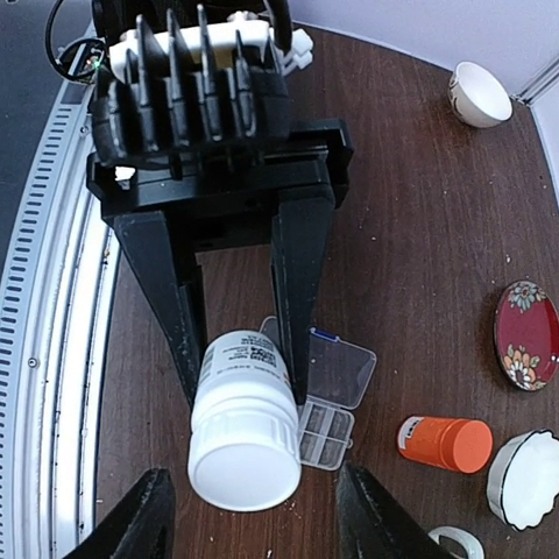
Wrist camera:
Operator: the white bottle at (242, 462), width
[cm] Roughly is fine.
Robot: approximately 3 cm
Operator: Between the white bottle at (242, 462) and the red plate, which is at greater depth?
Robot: the red plate
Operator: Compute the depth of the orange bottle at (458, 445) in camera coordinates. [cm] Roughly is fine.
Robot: approximately 30 cm
